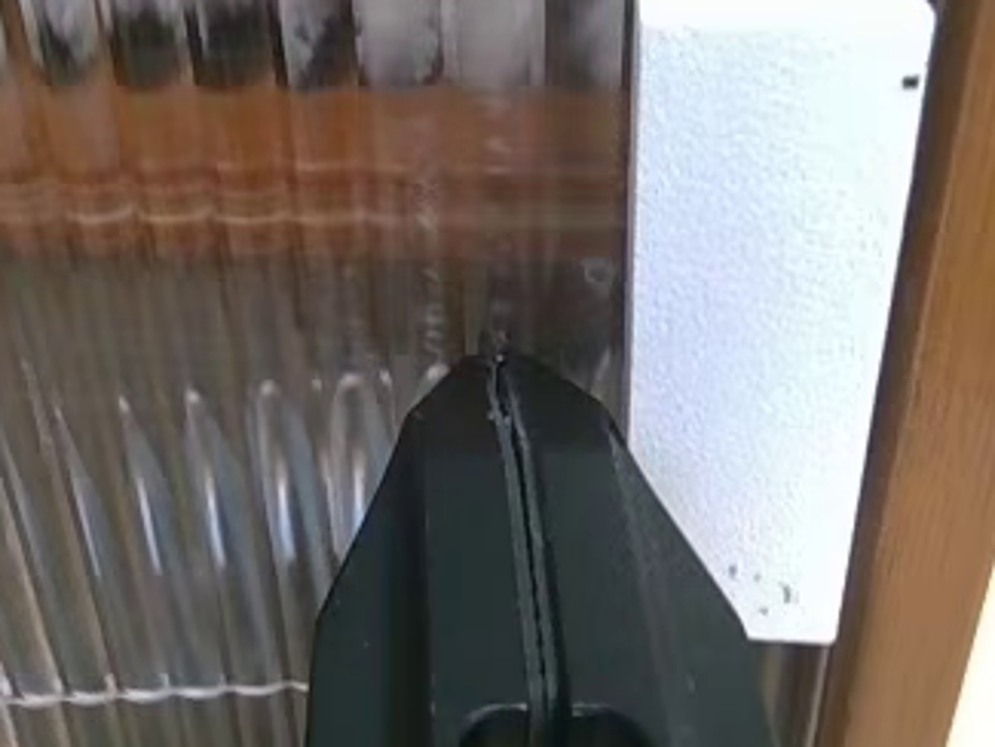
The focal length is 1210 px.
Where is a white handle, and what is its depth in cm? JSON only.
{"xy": [766, 270], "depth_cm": 8.6}
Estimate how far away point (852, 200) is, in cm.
8.2
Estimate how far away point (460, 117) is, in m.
0.094
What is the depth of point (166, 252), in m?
0.102
